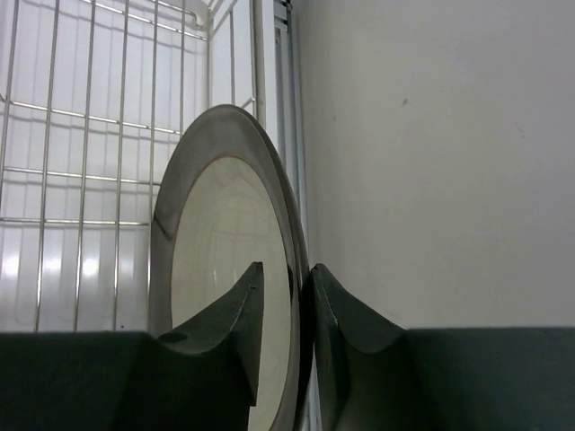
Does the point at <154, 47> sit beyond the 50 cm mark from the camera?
no

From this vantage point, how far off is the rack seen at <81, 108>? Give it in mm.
317 mm

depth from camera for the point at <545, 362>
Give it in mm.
33 mm

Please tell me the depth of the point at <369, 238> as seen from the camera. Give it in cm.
39.8 cm

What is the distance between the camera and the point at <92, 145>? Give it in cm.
31.6 cm

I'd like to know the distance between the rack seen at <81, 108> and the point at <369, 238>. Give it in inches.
12.4 in

